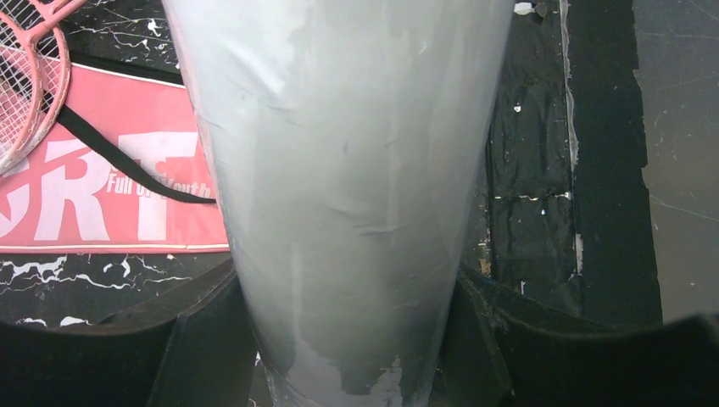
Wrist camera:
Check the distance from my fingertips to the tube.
10.0 centimeters
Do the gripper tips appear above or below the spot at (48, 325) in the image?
Above
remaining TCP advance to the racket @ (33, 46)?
27.7 centimeters
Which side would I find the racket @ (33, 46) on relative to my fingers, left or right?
Left
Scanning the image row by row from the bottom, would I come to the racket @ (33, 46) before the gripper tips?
No
